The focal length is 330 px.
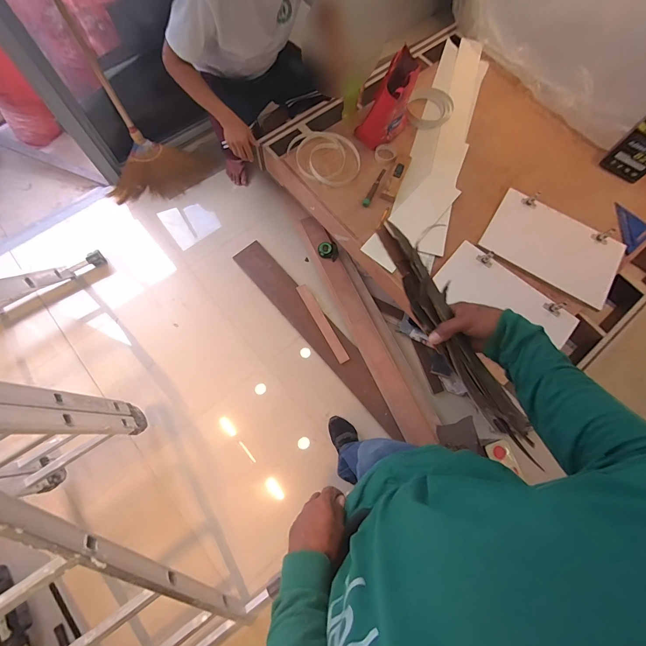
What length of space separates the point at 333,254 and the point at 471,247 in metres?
0.597

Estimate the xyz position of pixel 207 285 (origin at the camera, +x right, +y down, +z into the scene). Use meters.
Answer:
(-0.560, -0.183, 1.610)

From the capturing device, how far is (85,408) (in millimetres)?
963

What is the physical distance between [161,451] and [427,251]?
1323 mm

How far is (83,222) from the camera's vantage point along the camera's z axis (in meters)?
1.579

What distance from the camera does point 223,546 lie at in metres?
1.232

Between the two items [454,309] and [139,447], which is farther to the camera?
[139,447]

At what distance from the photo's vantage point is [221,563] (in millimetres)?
1208

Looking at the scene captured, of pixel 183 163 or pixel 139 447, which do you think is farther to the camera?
pixel 183 163

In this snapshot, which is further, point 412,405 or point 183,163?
point 183,163

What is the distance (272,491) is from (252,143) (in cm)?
137.8

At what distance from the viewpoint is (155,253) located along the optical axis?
215.2 centimetres

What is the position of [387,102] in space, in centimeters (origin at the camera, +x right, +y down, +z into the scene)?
(24.0, -82.8, 124.9)

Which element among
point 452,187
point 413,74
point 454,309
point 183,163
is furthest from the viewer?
point 183,163

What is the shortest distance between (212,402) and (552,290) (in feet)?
4.591

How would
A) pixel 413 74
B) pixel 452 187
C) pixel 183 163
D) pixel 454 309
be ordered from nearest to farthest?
pixel 454 309
pixel 413 74
pixel 452 187
pixel 183 163

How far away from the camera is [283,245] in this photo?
5.483ft

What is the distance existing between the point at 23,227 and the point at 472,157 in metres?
2.180

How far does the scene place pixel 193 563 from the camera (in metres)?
1.191

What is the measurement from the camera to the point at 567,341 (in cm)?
126.3

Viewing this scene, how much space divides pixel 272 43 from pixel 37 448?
164.0cm

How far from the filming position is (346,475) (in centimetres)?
114.7

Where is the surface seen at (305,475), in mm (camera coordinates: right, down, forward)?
(-72, 615, 1345)
